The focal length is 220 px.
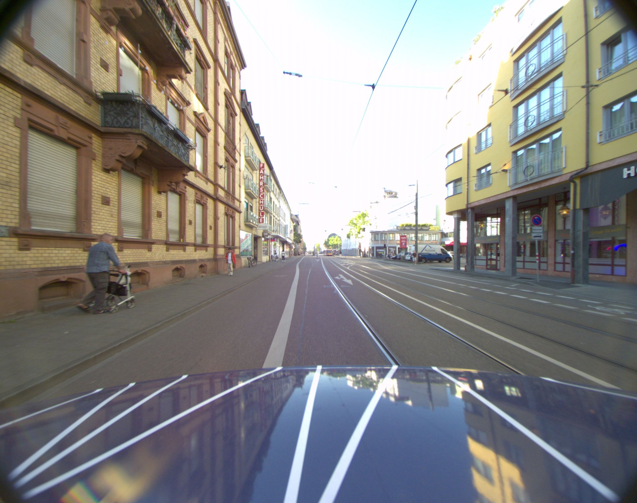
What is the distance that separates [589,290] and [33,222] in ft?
61.5

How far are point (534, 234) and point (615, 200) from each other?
289cm

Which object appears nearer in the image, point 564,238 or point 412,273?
point 564,238

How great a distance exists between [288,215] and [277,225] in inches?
749

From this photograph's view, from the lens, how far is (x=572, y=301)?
326 inches

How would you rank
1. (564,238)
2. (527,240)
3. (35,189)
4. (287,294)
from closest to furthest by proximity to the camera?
(35,189) < (287,294) < (564,238) < (527,240)

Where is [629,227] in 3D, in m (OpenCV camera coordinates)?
(14.67, -1.28, 10.58)

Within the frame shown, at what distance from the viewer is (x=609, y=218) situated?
11420mm

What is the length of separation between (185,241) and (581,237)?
1816 centimetres

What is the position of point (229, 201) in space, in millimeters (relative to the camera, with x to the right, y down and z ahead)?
(-6245, -3611, 15420)

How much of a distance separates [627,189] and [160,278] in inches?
719

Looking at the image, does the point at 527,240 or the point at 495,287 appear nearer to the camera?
the point at 495,287

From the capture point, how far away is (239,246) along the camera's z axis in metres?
17.7

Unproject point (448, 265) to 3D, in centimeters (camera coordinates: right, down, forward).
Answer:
(1539, 141, 2674)

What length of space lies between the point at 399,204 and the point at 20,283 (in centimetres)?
6164

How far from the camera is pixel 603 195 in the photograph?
9.42 m

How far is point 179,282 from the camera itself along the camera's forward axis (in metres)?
9.69

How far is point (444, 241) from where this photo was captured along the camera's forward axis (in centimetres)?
5214

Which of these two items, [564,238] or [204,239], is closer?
[204,239]

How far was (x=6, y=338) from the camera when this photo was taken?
387cm

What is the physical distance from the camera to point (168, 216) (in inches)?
369

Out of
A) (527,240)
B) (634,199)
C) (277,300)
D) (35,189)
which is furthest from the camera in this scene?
(527,240)

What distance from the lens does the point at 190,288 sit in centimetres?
922
